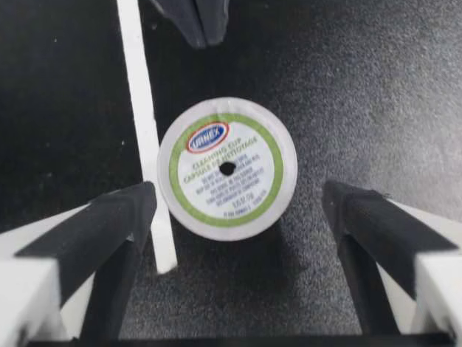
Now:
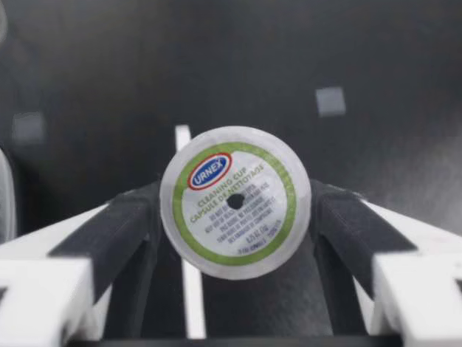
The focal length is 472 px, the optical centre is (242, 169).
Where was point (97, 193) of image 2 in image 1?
[3, 59]
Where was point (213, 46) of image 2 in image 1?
out of view
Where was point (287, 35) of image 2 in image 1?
out of view
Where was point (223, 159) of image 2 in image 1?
moved
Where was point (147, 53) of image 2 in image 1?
out of view
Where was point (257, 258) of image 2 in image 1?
moved
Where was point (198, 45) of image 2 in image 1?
out of view
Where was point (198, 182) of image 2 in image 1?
moved
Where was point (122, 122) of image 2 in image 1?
out of view
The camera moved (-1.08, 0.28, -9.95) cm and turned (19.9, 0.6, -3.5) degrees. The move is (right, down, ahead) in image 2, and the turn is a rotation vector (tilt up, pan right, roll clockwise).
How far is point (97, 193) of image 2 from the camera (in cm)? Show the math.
Match in image 1: (3, 59)
Lens distortion: small
With the camera's turn undone = (3, 59) rotated by (-19.9, -0.6, 3.5) degrees = (5, 211)
Disparity in x = 5 − 97 = -92 px
Pixels from centre = 5 − 242 = -237 px
Depth = (focal length × move right − pixels from centre × move ahead) / disparity = (472 × (-1.08) − (-237) × (-9.95)) / (-92) = (-509.76 − 2358.15) / (-92) = -2867.91 / (-92) = 31.2 cm
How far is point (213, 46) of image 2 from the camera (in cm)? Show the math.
Match in image 1: out of view, so can't triangulate
Estimated depth ≈ 34.2 cm
